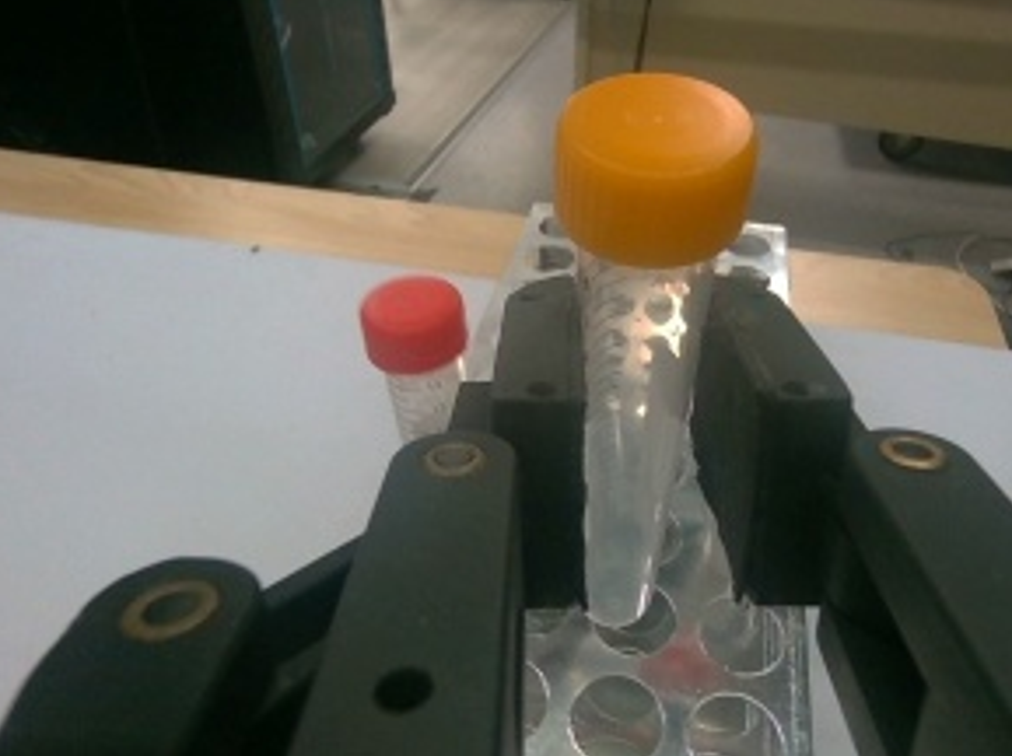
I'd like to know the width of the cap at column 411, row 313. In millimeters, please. 20 mm.
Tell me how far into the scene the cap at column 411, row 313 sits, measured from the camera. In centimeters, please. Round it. 15 cm.
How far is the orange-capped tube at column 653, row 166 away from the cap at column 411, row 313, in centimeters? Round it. 9 cm.
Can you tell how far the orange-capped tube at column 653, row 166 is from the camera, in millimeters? 64 mm.
